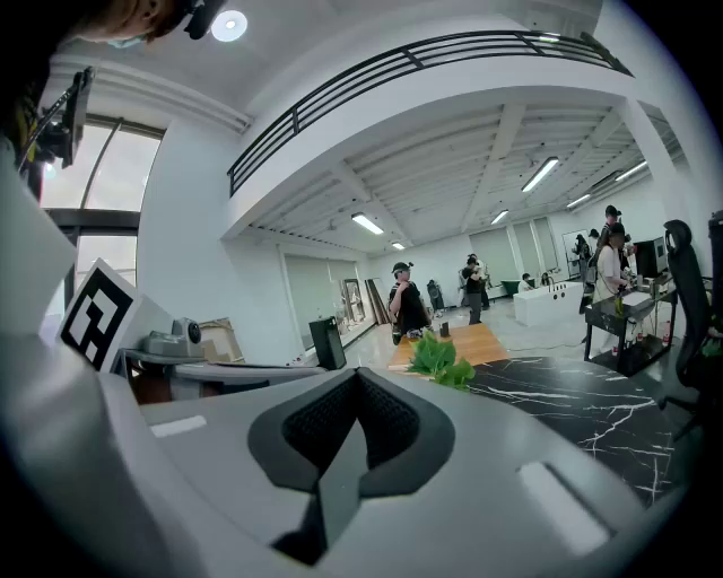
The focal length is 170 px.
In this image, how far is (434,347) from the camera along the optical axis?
1.470ft

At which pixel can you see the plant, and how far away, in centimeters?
(438,359), 42.9 centimeters

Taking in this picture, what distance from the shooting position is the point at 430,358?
17.26 inches

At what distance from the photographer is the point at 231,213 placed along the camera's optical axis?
1898 mm

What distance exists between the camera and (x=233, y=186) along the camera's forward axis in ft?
6.993

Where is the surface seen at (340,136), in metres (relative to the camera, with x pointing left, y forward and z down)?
(0.168, 1.120, -1.236)

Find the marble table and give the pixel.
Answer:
(565, 412)

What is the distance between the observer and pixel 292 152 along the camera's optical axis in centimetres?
133.8

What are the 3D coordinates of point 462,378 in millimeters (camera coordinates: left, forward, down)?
(-270, 384, 244)

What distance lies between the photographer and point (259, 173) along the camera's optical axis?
1.566 m

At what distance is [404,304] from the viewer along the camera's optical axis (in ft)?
6.834

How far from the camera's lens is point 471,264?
3418 millimetres
